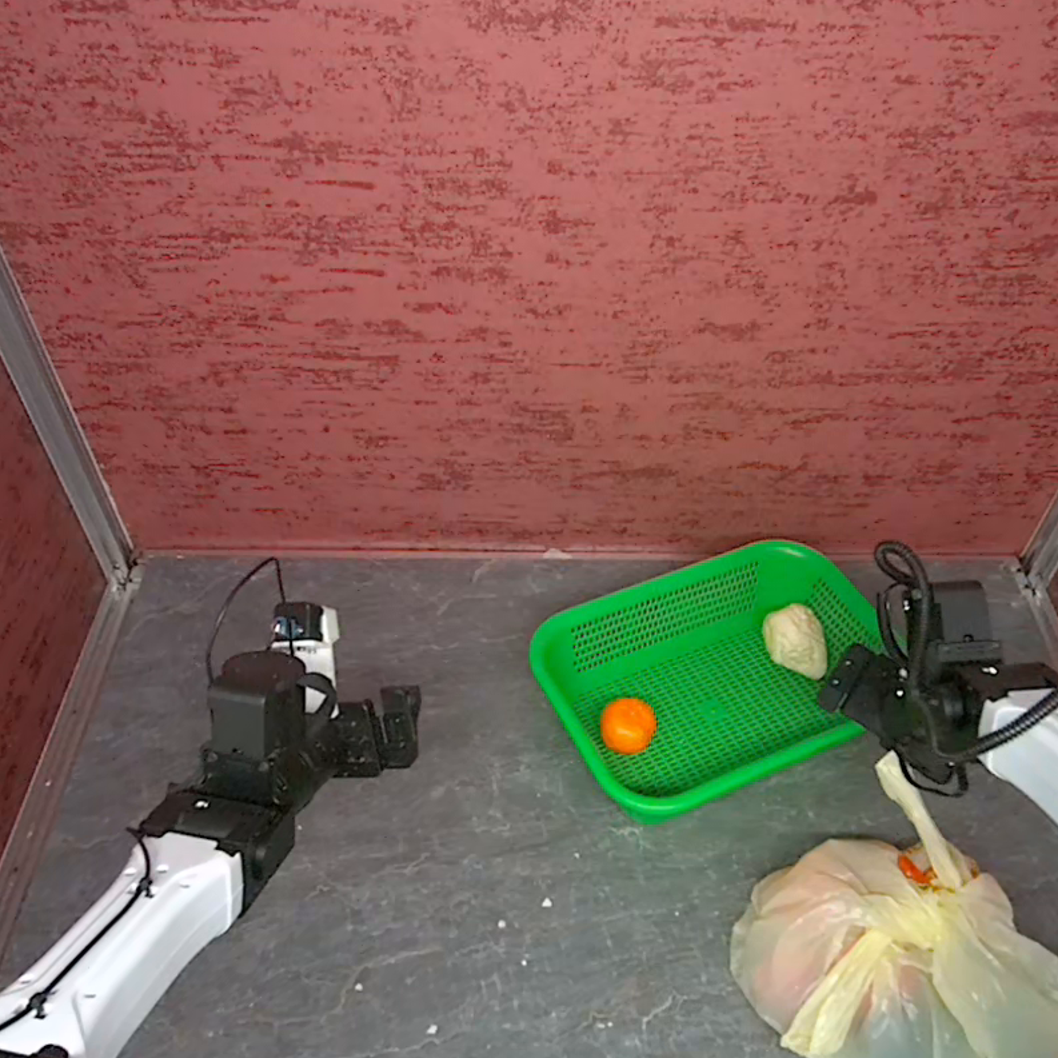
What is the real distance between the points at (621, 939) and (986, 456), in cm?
72.3
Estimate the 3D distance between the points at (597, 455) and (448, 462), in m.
0.177
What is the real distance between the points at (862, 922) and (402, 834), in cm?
44.8
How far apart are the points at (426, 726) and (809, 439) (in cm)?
55.4
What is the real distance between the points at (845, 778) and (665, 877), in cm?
23.6
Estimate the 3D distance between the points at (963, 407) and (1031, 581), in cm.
30.4
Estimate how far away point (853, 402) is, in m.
1.093
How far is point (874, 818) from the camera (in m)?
1.006
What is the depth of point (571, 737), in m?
0.955
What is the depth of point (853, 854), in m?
0.896
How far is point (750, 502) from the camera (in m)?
1.203
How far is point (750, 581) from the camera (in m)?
1.137
